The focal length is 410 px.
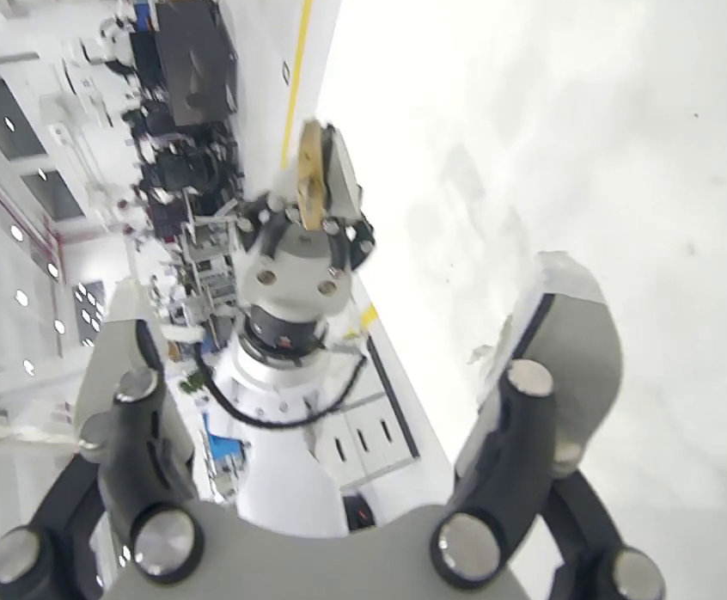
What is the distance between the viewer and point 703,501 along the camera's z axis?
29.8cm

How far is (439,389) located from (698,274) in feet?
1.144

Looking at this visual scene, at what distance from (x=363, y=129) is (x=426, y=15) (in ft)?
0.612

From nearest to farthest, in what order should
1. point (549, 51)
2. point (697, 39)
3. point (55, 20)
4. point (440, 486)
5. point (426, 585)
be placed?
point (426, 585) < point (697, 39) < point (549, 51) < point (440, 486) < point (55, 20)

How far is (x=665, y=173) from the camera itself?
25.8 centimetres

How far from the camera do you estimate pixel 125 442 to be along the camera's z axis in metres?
0.082

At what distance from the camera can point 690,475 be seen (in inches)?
11.91

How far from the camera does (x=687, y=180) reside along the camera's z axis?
24.9 cm

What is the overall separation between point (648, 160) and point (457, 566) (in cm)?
28.2

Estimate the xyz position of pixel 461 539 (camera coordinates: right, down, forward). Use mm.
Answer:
(16, 38, 71)

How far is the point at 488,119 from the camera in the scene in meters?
0.362

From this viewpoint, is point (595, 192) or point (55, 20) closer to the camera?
point (595, 192)

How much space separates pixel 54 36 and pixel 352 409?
610.5cm

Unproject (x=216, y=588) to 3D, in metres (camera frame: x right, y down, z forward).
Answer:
(-0.022, 0.045, 0.063)

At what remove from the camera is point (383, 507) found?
9.149 ft

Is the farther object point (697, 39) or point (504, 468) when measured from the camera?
point (697, 39)

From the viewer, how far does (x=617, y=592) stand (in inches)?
3.21

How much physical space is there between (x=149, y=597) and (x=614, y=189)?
32.5 centimetres

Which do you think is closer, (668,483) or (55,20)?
(668,483)

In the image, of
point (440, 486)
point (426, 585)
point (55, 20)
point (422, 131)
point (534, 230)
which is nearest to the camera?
point (426, 585)

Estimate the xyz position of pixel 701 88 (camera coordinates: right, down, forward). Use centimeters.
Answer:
(18.0, -11.2, 22.6)

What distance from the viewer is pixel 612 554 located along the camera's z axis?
3.43 inches

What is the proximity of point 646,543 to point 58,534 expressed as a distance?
1.348ft
